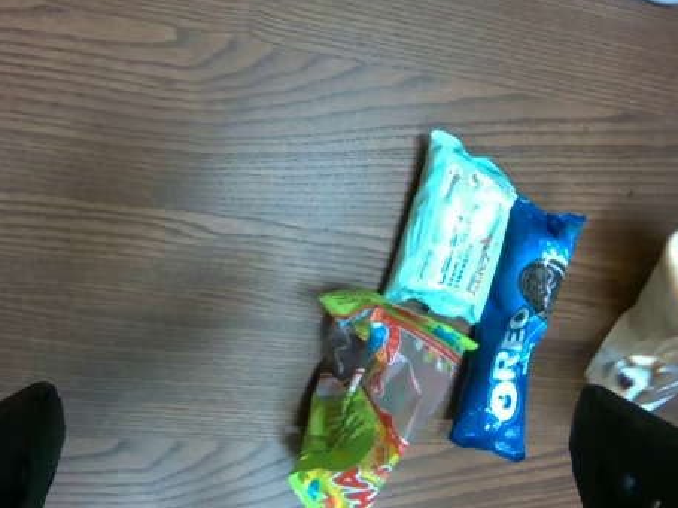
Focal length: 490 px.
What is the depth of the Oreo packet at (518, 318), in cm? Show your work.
Physical size ≈ 17.9 cm
Edge pixels: (485, 448), (546, 213)
Size in the image = √((546 − 485)² + (448 − 213)²) = 243 px
Distance from the camera = focal length × physical size ÷ size in the image = 490 × 17.9 ÷ 243 = 36.1 cm
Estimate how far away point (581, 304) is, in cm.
40.0
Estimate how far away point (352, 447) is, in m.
0.303
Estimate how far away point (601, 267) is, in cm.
40.1
